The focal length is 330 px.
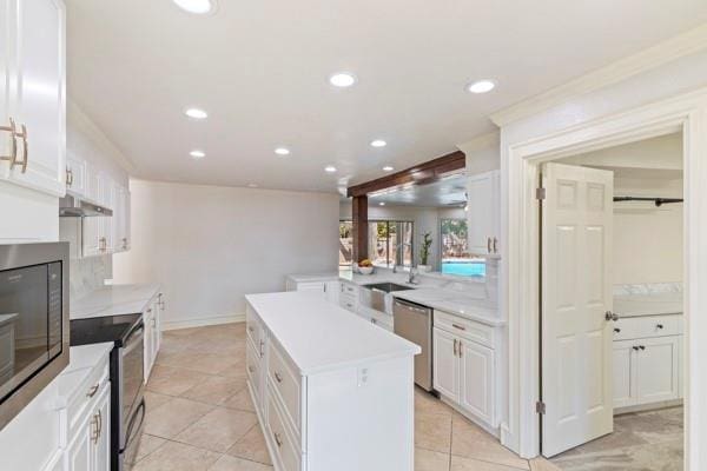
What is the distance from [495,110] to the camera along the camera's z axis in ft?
7.57

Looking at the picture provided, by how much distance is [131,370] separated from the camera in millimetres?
2139

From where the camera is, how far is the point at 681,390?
9.55ft

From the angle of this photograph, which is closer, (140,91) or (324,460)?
(324,460)

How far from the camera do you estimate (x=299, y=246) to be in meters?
6.38

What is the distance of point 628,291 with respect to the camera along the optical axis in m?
3.17

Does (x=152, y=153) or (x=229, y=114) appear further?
(x=152, y=153)

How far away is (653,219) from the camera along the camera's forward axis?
126 inches

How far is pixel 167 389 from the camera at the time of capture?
3332 mm

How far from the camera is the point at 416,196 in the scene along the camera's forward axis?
6.94m

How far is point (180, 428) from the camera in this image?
8.75 ft

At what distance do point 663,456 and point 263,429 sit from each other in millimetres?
2847

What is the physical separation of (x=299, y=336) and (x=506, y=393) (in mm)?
1609

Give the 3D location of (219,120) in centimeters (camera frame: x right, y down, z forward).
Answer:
(-102, -87, 253)

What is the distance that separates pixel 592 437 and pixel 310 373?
2.35 m

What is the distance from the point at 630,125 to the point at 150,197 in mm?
5856

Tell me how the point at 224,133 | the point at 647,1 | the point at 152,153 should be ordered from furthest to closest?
the point at 152,153 → the point at 224,133 → the point at 647,1

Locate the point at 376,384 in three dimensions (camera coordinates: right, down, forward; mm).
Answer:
(117, 756, 1688)

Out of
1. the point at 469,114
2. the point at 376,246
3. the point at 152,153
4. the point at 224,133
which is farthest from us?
the point at 376,246

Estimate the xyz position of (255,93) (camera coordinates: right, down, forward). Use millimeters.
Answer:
(-608, -878, 2057)

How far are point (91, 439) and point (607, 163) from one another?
3705 mm

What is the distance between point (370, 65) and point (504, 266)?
164 cm

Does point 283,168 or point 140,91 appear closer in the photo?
point 140,91
